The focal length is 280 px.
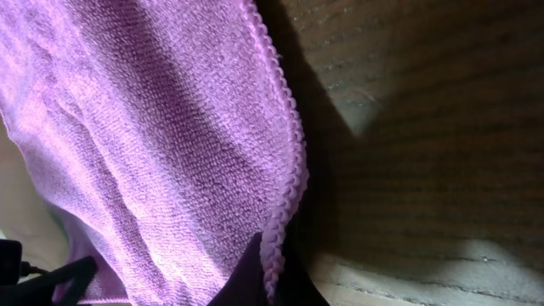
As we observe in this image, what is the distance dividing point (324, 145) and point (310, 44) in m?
0.03

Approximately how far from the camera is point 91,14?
0.10 metres

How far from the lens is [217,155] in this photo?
3.85 inches

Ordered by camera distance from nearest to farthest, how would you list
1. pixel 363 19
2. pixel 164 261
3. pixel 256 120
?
pixel 363 19 < pixel 256 120 < pixel 164 261

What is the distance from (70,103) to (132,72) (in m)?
0.08

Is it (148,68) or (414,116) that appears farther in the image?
(148,68)

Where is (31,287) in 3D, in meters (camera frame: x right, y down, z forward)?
(-0.185, 0.106, 0.213)

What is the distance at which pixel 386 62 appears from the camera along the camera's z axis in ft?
0.20

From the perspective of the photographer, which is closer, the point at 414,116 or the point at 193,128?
the point at 414,116

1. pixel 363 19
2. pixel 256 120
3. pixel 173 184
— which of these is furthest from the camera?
pixel 173 184

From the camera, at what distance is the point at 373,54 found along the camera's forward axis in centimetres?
6.2

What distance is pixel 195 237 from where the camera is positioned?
0.400ft

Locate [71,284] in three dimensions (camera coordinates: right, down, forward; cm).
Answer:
(-15.8, 10.6, 21.8)

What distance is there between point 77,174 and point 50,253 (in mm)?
255

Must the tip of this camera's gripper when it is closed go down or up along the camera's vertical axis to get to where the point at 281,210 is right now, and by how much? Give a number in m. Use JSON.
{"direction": "up", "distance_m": 0.018}

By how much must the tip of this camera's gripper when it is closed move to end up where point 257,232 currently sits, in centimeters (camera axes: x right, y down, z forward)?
(-0.4, -0.6, 0.4)

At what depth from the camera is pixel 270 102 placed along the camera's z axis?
79 millimetres

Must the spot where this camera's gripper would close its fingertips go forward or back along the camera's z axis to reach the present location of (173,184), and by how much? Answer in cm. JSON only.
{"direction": "forward", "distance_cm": 2.1}

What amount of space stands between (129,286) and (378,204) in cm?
18.6

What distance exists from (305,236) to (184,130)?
58mm

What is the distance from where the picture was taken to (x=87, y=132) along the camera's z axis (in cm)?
15.7

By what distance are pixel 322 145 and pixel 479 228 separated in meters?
0.04

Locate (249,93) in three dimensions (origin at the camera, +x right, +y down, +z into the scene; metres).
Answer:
(-0.006, -0.017, 0.082)

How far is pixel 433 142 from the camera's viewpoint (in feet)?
0.20

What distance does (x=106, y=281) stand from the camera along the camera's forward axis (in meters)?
0.22

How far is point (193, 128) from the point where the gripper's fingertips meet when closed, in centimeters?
5.1
